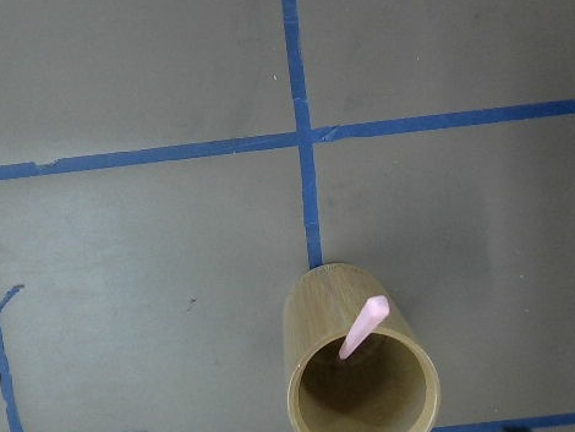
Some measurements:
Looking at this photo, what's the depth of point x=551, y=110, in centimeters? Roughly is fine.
Around 40cm
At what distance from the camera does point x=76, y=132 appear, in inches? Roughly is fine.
Around 16in
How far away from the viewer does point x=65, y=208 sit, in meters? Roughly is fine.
Around 0.41m
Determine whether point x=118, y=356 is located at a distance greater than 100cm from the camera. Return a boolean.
False
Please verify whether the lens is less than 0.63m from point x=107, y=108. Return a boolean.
True
